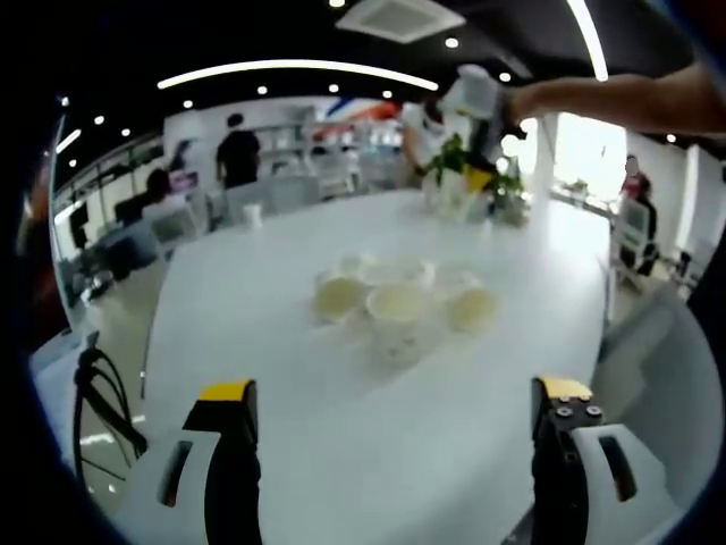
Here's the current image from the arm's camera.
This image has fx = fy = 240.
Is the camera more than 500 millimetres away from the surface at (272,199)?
Yes
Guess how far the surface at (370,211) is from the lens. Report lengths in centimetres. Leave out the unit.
96.3
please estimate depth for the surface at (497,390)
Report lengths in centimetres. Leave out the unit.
25.4
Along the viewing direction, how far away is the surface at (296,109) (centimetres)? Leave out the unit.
391.4
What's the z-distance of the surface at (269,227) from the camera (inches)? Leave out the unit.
33.1
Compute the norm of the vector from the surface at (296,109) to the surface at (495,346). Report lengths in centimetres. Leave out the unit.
551.9
